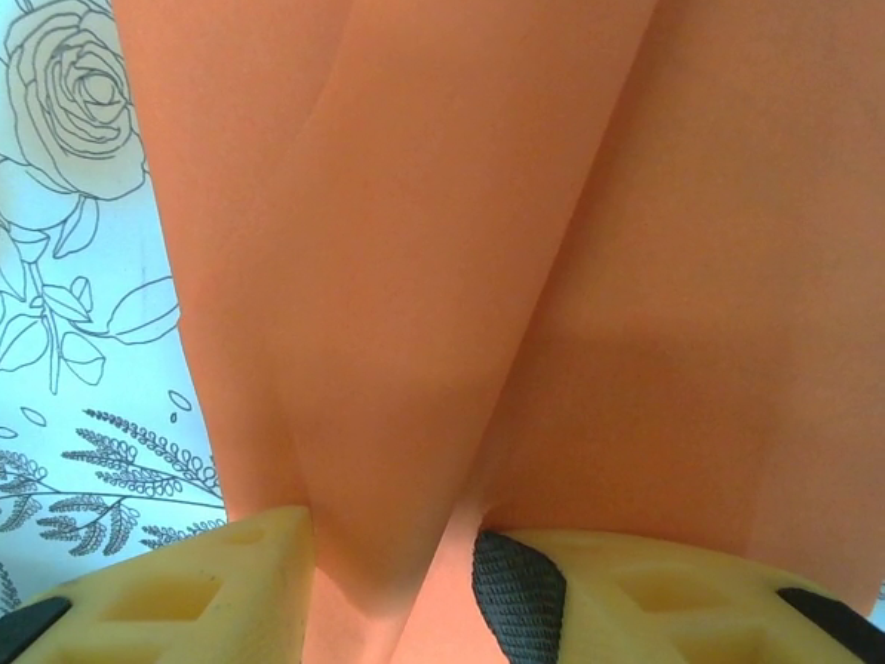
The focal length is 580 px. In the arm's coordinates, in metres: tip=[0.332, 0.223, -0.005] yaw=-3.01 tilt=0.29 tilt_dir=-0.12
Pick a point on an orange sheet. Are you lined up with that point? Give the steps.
Orange sheet: at (378, 131)
Spot straight below the gripper: (422, 528)
Error right in the image ≈ -0.003 m
Error up in the image ≈ 0.062 m
Image right, in the arm's axes = (cos(yaw), sin(yaw)) = (cos(-3.01), sin(-3.01)) = (-0.991, -0.131)
Image up, in the arm's axes = (-sin(yaw), cos(yaw)) = (0.131, -0.991)
Move = error right · image right + error up · image up = -0.003 · (-0.991, -0.131) + 0.062 · (0.131, -0.991) = (0.011, -0.061) m
New position = tip + move = (0.332, 0.223) + (0.011, -0.061) = (0.343, 0.162) m
Length of the move = √(0.011² + (-0.061)²) = 0.062 m
Lined up (within 0.02 m)? 0.062 ≥ 0.02, so no
